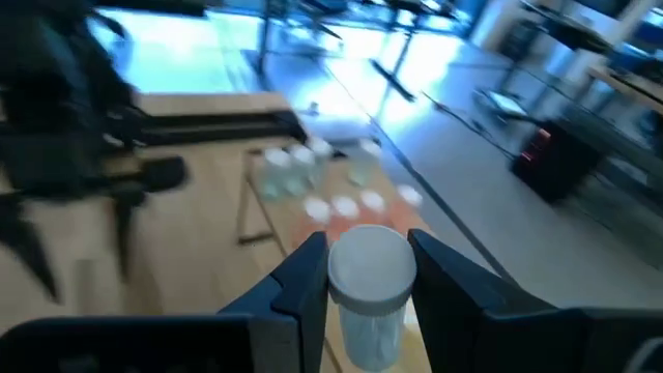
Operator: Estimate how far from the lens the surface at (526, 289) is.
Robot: 6.0 ft
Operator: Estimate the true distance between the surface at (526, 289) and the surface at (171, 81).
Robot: 8.3 ft
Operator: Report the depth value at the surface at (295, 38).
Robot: 11.1 ft
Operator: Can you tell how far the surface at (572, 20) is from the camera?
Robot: 8.8 ft
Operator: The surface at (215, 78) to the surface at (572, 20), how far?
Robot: 9.3 ft
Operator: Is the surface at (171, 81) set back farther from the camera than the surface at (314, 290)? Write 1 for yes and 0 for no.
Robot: 1
